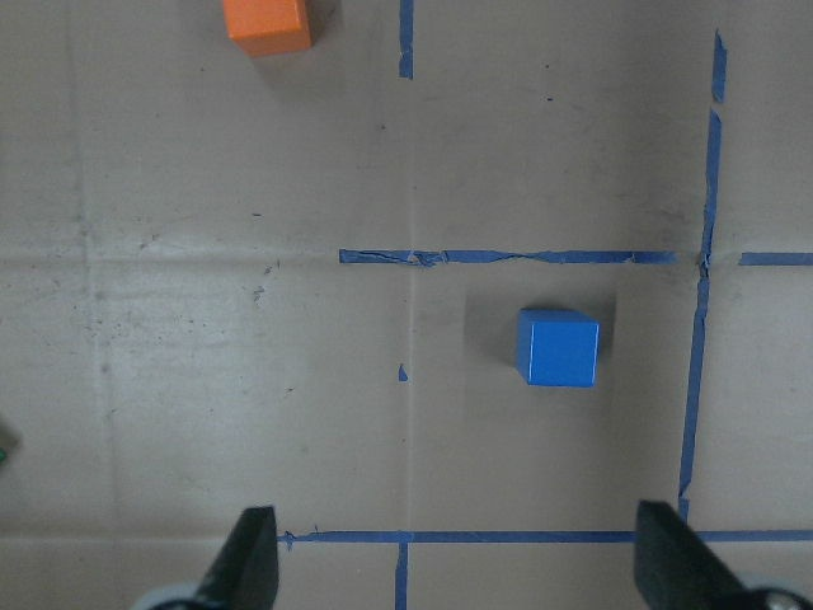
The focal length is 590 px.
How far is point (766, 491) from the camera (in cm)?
49.8
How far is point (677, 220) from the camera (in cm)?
46.0
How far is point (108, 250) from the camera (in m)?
0.463
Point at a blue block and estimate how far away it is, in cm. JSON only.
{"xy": [557, 342], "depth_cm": 42.2}
